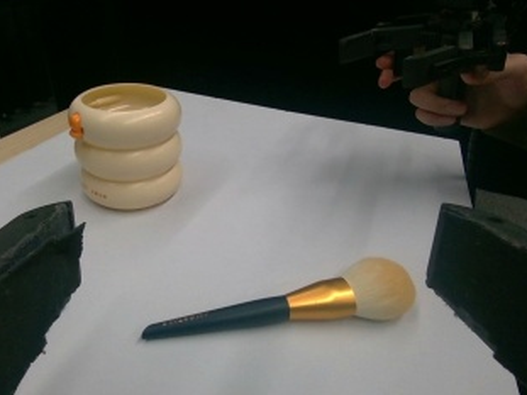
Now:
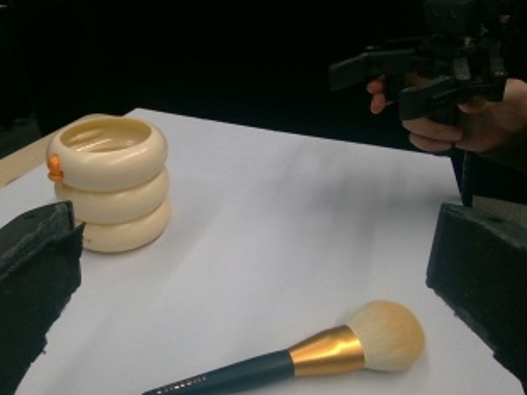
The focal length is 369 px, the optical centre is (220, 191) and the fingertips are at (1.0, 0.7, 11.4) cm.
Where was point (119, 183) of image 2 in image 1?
[135, 142]
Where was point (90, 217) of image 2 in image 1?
[106, 174]
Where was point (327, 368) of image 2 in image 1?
[321, 313]
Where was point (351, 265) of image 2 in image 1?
[352, 232]
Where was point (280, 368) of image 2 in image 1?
[277, 311]
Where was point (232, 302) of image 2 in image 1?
[236, 257]
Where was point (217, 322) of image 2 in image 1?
[221, 273]
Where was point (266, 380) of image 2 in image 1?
[263, 321]
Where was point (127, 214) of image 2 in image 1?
[141, 173]
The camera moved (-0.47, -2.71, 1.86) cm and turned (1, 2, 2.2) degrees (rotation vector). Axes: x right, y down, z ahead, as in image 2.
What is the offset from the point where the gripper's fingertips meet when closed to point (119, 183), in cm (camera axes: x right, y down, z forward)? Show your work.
Same point in image 1: (135, 142)
Lens distortion: small
Without the rotation = (135, 142) rotated by (-1, -2, -2.2) degrees = (120, 152)
Shift in y = 152 - 183 = -31 px
Pixels from centre = 152 - 191 = -39 px
Depth = (focal length · move down - pixels from centre · move ahead) / shift = (369 · (-2.71) - (-39) · 1.86) / (-31) = (-999.99 - (-72.54)) / (-31) = -927.45 / (-31) = 29.9 cm
Right of the camera = (x - centre x) · depth / focal length = (119 - 220) · 29.9 / 369 = -8.2 cm
Down from the camera = (y - centre y) · depth / focal length = (183 - 191) · 29.9 / 369 = -0.6 cm
Offset = (right, down, depth) - fingertips = (-8.2, -0.6, 29.9) - (1.0, 0.7, 11.4) = (-9.2, -1.3, 18.5) cm
Between the fingers? no
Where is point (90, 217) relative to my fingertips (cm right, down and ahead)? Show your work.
Same point in image 1: (106, 174)
Lens distortion: small
Without the rotation = (106, 174) rotated by (-1, -2, -2.2) degrees = (91, 185)
Shift in y = 185 - 217 = -32 px
Pixels from centre = 185 - 191 = -6 px
Depth = (focal length · move down - pixels from centre · move ahead) / shift = (369 · (-2.71) - (-6) · 1.86) / (-32) = (-999.99 - (-11.16)) / (-32) = -988.83 / (-32) = 30.9 cm
Right of the camera = (x - centre x) · depth / focal length = (90 - 220) · 30.9 / 369 = -10.9 cm
Down from the camera = (y - centre y) · depth / focal length = (217 - 191) · 30.9 / 369 = 2.2 cm
Offset = (right, down, depth) - fingertips = (-10.9, 2.2, 30.9) - (1.0, 0.7, 11.4) = (-11.9, 1.5, 19.5) cm
Between the fingers? no
